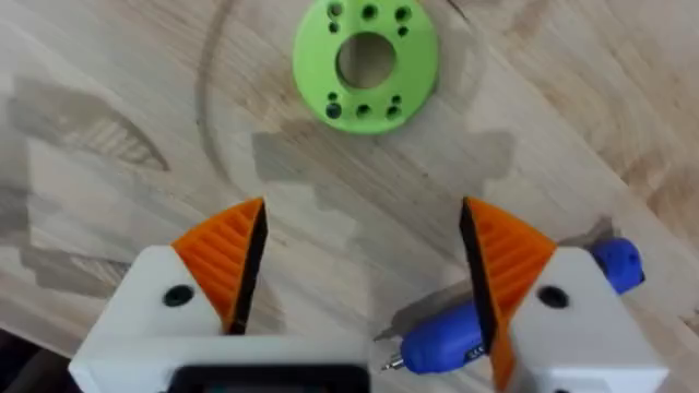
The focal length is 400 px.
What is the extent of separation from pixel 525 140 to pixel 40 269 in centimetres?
39.7

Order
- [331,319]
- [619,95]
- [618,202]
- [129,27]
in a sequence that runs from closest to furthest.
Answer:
[129,27], [619,95], [618,202], [331,319]

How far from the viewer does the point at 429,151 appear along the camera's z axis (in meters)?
0.29

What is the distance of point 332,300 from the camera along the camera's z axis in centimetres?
35.2

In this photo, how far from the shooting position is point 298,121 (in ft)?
0.90

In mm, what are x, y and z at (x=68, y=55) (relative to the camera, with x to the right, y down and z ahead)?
(-180, -85, 251)

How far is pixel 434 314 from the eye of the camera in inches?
14.29

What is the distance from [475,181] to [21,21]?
31.3 cm

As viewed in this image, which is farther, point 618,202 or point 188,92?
point 618,202

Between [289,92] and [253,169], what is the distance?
0.210 ft

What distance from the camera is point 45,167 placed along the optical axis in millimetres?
287

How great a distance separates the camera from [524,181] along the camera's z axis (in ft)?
0.99

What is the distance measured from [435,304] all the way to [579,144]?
0.18 metres

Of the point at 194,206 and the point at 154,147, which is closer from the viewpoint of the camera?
the point at 154,147

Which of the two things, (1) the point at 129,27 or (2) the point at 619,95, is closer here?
(1) the point at 129,27

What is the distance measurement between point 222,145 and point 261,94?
1.89 inches

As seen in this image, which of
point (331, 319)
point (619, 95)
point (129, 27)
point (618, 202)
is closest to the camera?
point (129, 27)

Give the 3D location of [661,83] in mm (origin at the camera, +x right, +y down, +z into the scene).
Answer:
(206, -72, 269)

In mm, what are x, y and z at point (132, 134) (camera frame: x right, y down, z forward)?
(-154, -39, 277)

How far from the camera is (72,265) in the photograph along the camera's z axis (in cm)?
32.8

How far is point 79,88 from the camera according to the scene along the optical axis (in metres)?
0.26

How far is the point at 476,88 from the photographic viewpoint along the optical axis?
0.876ft

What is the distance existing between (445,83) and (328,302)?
21.0cm
